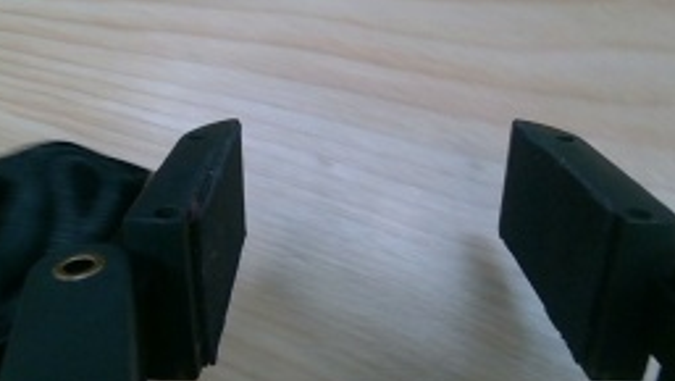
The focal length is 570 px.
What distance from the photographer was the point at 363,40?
0.144 m

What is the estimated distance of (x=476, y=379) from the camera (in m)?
0.109

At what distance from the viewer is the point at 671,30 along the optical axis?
0.143 m

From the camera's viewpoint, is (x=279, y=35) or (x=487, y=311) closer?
(x=487, y=311)

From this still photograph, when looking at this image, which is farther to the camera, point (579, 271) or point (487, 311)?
point (487, 311)

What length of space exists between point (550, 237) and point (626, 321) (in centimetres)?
1.6

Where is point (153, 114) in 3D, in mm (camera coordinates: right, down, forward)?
(-44, -18, 136)

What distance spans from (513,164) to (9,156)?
10.6 cm

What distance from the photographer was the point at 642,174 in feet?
0.413

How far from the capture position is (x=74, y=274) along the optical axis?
0.220 feet

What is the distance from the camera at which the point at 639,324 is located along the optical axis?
7.4 cm

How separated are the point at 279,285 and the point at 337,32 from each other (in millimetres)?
67

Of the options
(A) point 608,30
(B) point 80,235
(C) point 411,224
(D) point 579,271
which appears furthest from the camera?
(A) point 608,30

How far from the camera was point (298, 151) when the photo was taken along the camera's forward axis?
5.13 inches

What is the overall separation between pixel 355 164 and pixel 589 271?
62mm

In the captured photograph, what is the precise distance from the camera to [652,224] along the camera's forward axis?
69 millimetres

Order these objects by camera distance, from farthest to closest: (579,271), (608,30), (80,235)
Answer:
(608,30) > (80,235) > (579,271)

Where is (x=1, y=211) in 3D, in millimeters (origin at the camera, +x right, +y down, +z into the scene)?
(-65, 4, 109)

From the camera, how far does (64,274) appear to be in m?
0.065

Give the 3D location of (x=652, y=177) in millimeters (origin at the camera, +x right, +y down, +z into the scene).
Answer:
(69, -3, 126)

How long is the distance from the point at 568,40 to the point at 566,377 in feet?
0.265

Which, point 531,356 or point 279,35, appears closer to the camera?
point 531,356
